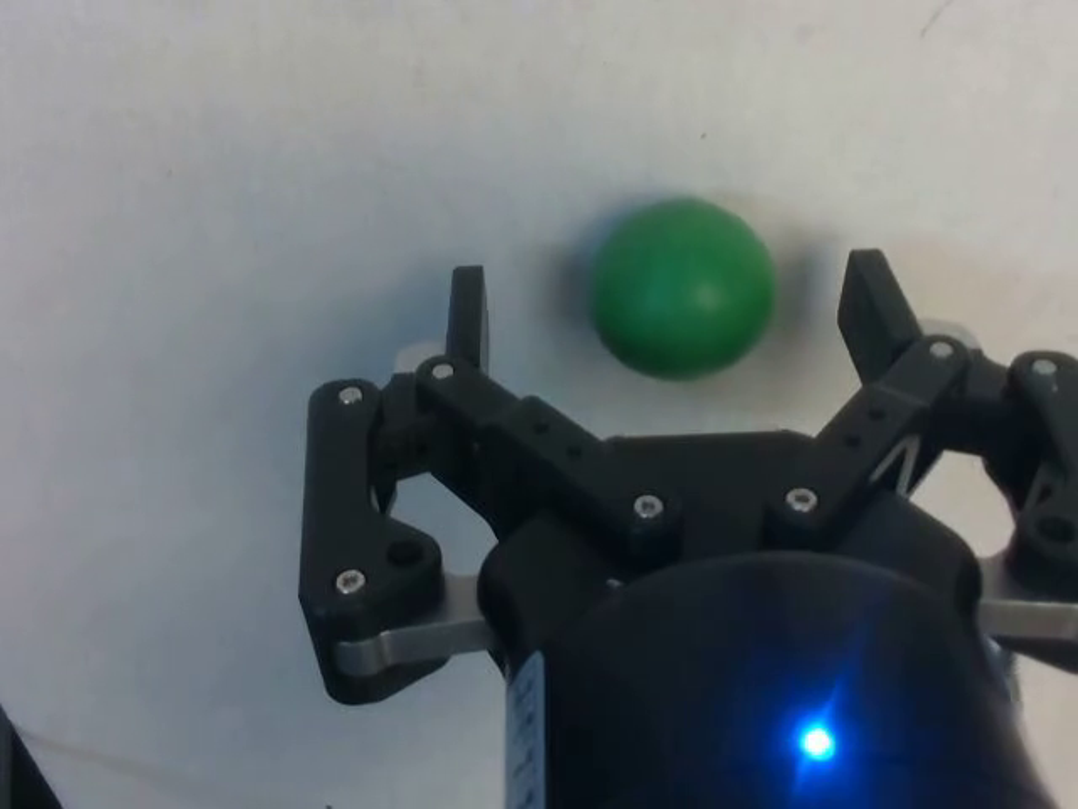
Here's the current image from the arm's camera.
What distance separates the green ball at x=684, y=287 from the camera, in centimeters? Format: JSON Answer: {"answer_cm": 22.9}
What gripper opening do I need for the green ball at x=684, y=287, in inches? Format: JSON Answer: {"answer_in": 1.7}
